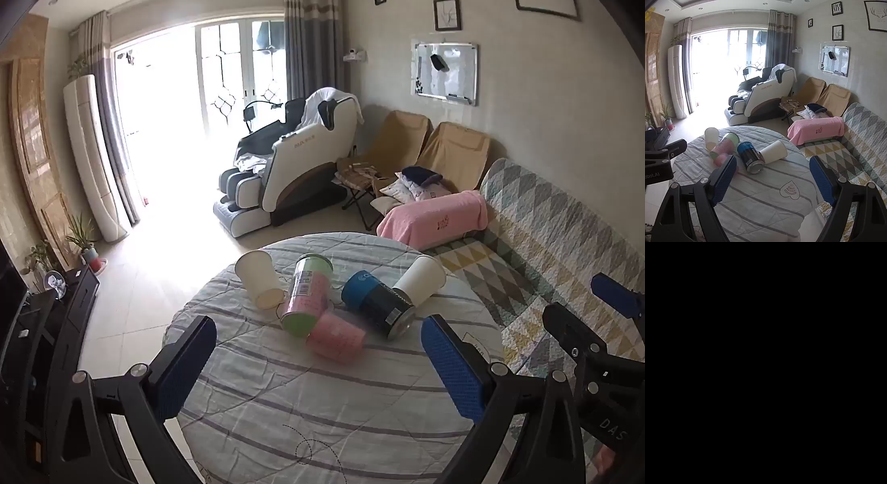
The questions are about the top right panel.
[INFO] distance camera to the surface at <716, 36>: 2189 millimetres
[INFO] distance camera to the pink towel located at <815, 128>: 971 millimetres
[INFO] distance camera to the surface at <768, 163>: 388 millimetres
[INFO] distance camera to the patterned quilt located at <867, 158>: 690 millimetres
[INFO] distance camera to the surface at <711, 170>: 355 millimetres
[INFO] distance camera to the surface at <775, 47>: 2294 millimetres
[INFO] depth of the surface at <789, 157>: 428 millimetres
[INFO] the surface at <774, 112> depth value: 2208 millimetres
